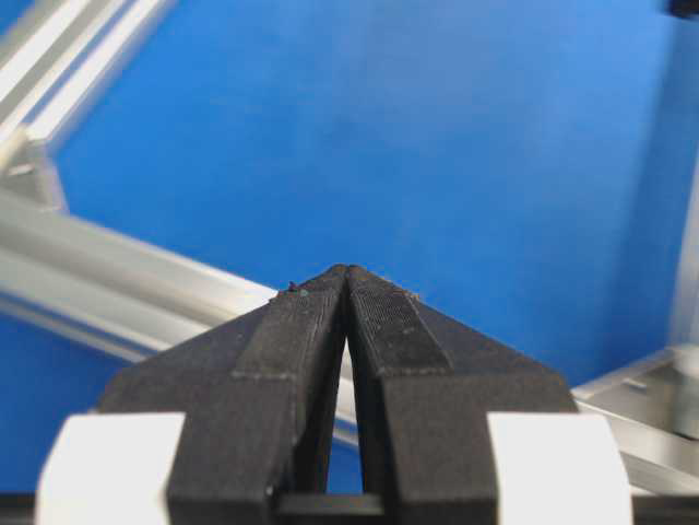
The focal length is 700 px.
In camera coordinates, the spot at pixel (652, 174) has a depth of 0.283 metres.
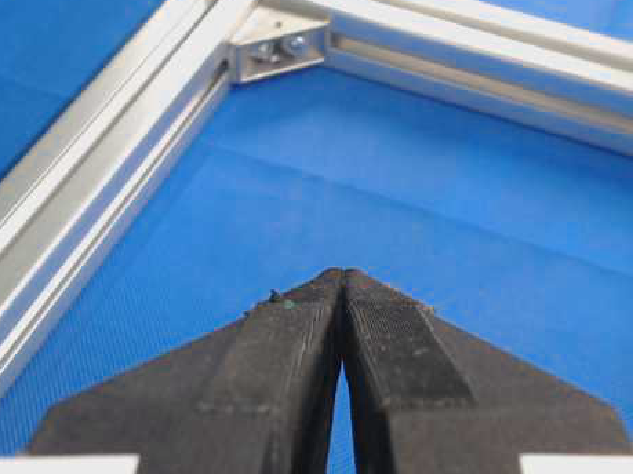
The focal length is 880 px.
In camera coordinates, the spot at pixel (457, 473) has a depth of 0.070 metres.
